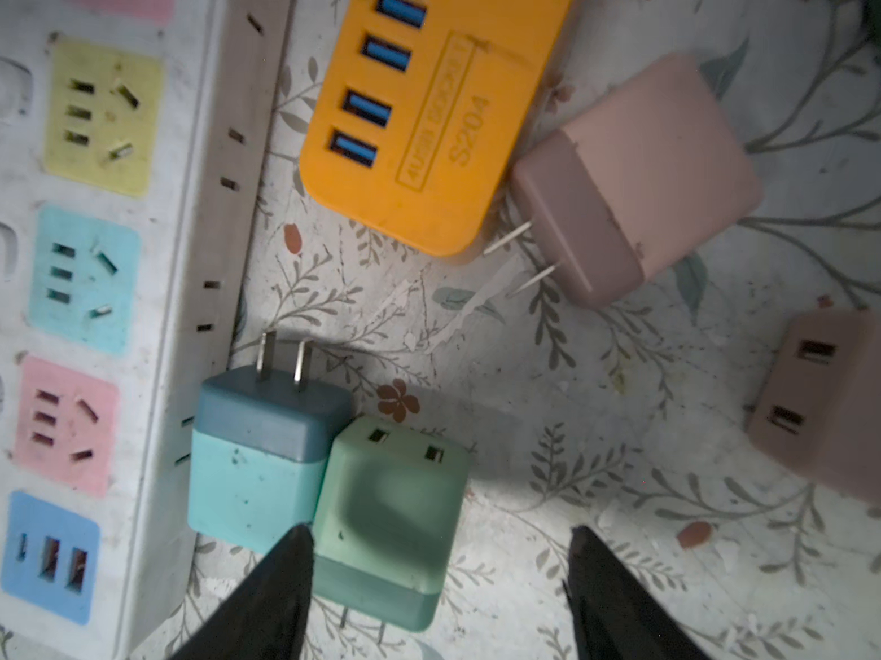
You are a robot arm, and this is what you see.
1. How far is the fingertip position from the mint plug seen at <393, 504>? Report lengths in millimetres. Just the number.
20
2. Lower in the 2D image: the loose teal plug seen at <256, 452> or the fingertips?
the fingertips
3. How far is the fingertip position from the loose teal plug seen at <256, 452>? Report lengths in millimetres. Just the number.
59
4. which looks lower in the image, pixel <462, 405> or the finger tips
the finger tips
